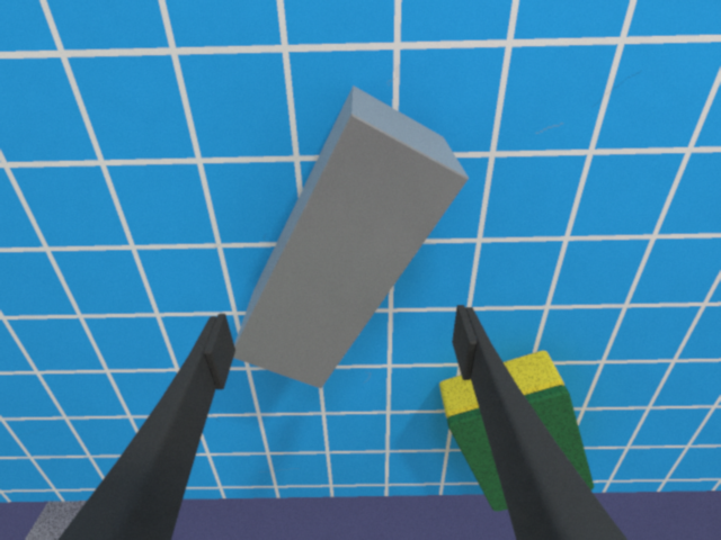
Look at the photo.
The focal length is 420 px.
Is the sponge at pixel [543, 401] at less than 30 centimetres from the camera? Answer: Yes.
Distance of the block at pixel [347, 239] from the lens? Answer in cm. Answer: 13.9
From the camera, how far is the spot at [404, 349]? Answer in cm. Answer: 23.0
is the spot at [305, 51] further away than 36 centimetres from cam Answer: No.
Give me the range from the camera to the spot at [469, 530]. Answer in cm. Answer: 184.2
